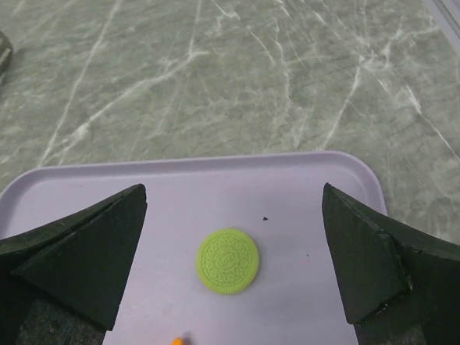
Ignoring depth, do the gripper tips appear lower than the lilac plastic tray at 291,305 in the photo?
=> No.
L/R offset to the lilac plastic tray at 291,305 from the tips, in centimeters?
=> Right: 3.8 cm.
